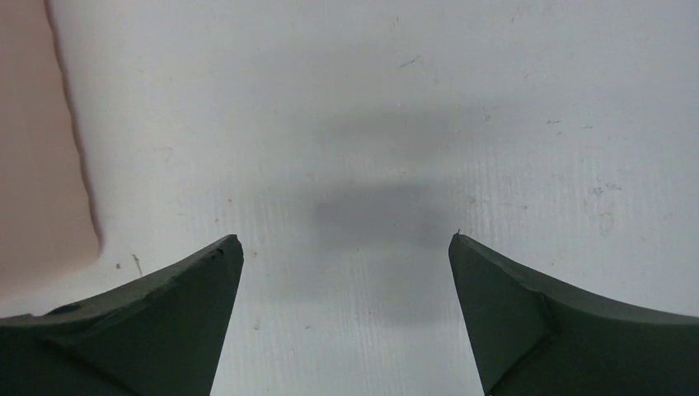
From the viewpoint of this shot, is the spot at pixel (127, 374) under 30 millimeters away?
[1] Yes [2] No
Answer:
2
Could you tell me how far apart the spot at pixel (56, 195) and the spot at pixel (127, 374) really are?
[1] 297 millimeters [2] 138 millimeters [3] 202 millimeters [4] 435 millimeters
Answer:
3
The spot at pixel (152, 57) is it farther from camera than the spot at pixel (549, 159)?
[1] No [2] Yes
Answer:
2
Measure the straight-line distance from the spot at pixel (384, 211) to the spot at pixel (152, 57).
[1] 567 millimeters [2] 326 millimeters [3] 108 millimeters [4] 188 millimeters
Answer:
4
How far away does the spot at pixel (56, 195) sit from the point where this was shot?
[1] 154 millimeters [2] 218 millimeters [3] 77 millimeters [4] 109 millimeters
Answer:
2
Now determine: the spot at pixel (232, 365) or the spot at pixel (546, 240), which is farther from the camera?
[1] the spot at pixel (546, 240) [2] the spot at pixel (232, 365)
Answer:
2
